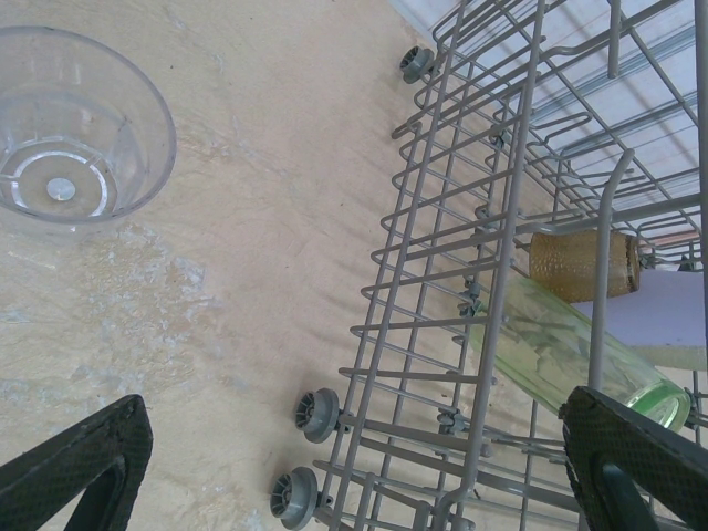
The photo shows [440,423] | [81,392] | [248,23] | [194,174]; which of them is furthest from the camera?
[440,423]

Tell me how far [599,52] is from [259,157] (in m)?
0.41

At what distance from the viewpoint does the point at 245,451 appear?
0.28 metres

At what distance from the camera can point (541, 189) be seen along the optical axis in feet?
1.80

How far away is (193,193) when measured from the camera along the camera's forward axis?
290mm

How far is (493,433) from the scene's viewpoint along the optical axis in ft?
1.29

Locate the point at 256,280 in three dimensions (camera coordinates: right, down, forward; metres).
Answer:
(-0.066, 0.012, 0.304)

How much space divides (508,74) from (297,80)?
261mm

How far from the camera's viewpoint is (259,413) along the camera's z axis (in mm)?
288

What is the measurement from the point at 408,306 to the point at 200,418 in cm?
19.3

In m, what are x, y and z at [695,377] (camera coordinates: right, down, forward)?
(0.436, 0.145, 0.538)

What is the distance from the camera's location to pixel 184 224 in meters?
0.28

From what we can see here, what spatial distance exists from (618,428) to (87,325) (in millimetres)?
256

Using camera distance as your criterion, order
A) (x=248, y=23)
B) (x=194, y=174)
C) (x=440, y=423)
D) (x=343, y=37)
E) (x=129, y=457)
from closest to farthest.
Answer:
(x=129, y=457) < (x=194, y=174) < (x=248, y=23) < (x=440, y=423) < (x=343, y=37)

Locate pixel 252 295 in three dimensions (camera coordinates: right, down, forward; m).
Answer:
(-0.067, 0.023, 0.301)

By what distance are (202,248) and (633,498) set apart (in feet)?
0.86

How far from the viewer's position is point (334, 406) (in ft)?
0.93

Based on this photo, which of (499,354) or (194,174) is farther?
(499,354)

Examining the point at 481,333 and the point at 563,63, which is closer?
the point at 481,333

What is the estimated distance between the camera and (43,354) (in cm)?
22.7

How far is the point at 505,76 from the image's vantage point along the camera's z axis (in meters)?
0.48

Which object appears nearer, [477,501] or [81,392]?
[81,392]

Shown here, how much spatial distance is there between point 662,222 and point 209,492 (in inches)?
28.54
